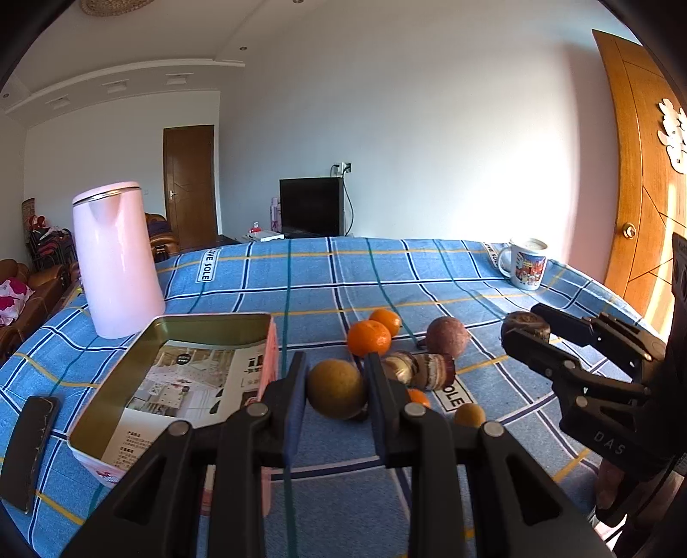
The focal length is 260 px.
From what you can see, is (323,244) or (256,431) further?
(323,244)

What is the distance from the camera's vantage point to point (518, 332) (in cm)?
12.9

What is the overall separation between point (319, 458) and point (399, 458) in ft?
0.417

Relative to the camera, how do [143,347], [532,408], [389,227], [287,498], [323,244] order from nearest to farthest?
[287,498]
[532,408]
[143,347]
[323,244]
[389,227]

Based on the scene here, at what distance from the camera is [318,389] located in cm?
10.3

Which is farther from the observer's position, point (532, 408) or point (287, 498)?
point (532, 408)

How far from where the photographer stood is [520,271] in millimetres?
454

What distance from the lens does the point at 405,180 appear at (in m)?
1.435

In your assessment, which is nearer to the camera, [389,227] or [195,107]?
[389,227]

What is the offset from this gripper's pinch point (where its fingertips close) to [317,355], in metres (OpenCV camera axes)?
(-0.020, 0.032, 0.152)

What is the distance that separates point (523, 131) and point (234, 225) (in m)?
3.789

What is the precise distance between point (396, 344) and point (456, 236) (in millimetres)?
1220

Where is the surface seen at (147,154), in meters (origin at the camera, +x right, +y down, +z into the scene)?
(-2.922, -2.168, 2.861)

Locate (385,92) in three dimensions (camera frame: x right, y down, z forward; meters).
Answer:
(0.313, -1.280, 1.287)

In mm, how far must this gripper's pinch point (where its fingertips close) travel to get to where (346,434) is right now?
94

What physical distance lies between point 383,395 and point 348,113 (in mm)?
1990

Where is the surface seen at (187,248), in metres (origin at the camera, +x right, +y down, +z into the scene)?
(-2.525, -0.766, 3.907)

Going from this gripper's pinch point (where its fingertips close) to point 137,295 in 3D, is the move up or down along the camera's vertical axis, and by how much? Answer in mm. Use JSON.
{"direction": "up", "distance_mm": 32}

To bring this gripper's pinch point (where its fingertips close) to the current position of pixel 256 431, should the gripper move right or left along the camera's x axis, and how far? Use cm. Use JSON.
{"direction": "left", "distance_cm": 2.4}

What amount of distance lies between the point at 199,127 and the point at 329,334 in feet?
15.361

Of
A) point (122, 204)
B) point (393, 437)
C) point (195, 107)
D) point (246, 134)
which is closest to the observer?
point (393, 437)

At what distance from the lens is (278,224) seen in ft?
8.003

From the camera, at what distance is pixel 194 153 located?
342.7 centimetres

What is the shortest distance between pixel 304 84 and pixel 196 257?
223.0cm

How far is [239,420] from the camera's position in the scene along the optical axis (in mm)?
71

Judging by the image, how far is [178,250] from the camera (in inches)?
112.77

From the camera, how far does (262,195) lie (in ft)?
9.203
